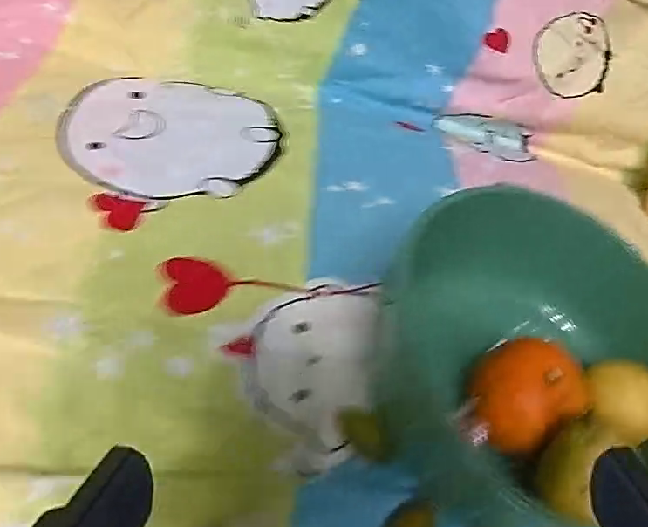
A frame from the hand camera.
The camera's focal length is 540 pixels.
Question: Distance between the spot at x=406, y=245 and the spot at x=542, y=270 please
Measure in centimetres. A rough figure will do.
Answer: 14

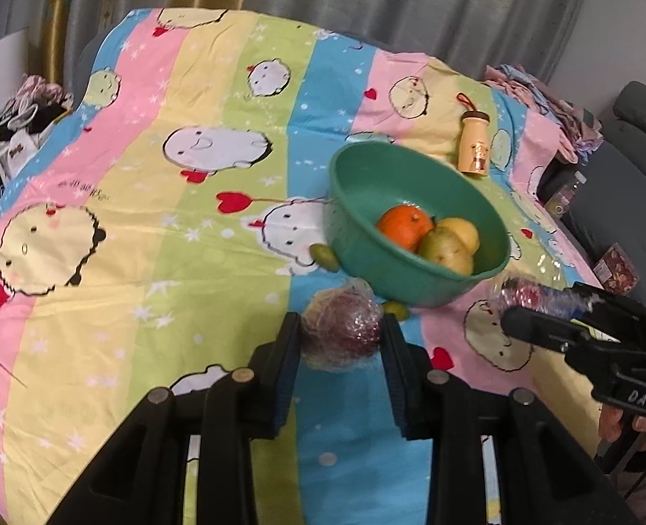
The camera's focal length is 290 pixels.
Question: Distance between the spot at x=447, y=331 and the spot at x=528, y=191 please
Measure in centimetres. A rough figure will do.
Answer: 68

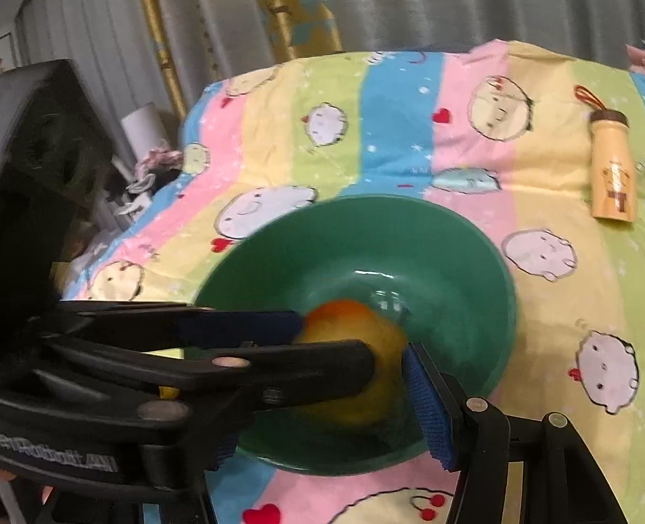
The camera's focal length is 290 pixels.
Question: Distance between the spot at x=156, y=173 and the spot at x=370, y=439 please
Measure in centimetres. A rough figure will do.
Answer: 82

